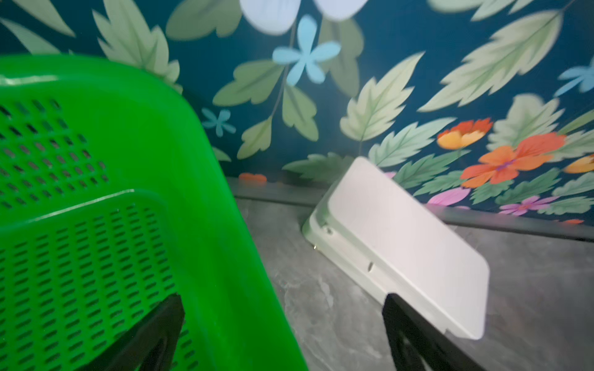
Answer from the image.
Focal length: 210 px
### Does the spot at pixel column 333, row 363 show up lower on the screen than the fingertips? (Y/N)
Y.

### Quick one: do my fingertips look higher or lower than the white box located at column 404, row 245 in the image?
Lower.

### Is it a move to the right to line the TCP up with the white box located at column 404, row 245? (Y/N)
Y.

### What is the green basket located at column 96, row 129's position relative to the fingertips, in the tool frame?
Left 12.5 cm, up 5.8 cm, forward 7.5 cm.

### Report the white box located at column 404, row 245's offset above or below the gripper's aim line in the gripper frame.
Down 2.4 cm.

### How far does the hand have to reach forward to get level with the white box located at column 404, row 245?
6.4 cm.

